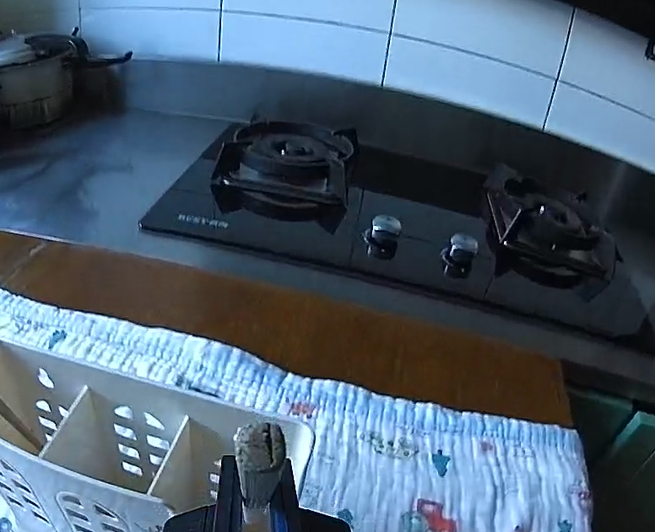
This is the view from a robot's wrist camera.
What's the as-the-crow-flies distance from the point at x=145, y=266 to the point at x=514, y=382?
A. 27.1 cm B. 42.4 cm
B
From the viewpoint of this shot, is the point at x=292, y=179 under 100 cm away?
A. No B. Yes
B
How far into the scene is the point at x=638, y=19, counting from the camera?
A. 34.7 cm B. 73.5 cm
B
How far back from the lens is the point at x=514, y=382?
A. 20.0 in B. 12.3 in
A
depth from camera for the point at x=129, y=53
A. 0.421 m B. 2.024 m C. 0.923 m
C
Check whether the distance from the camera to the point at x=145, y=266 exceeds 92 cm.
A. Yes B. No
B
